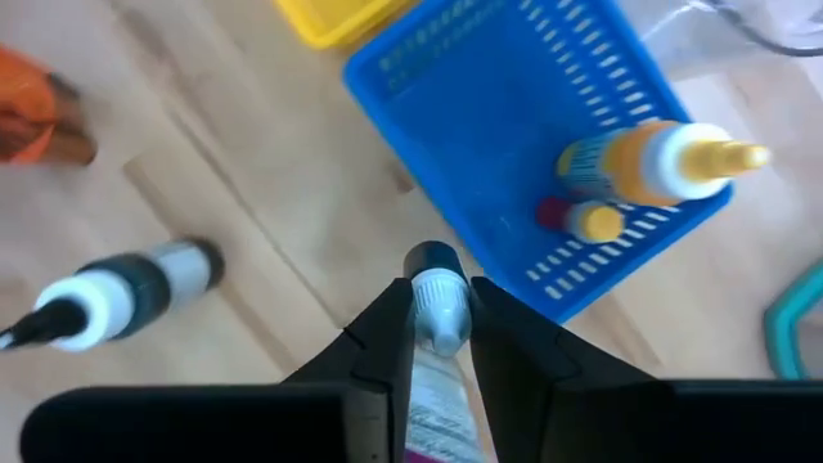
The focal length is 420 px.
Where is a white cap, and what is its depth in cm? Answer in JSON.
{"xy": [441, 288], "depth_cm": 10.0}
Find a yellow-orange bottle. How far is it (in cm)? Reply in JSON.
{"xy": [664, 162], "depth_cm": 14.9}
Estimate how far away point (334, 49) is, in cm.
23.4
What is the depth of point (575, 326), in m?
0.253
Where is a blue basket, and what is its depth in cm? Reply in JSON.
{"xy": [493, 79], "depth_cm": 23.5}
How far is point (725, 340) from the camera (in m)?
0.255
